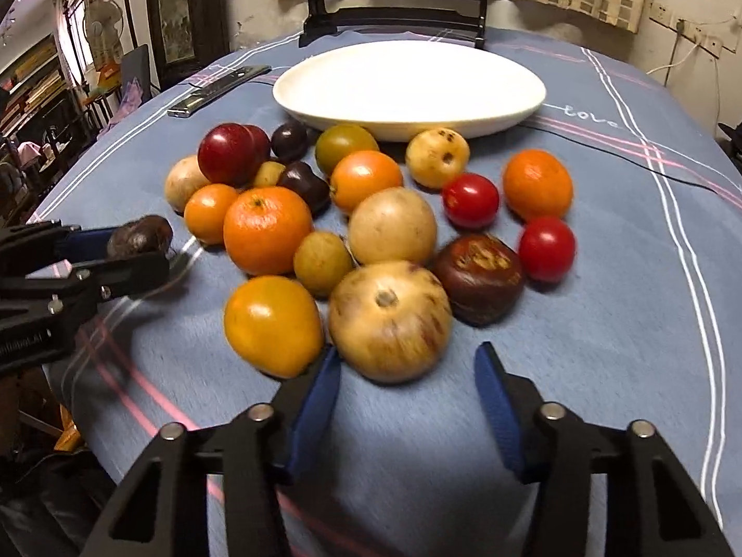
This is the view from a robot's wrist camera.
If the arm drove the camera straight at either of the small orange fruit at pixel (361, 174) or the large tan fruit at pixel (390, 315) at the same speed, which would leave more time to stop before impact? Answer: the small orange fruit
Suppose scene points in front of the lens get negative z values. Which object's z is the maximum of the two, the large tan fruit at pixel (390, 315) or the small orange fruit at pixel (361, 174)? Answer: the large tan fruit
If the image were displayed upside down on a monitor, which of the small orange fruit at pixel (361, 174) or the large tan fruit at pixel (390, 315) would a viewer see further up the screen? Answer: the large tan fruit
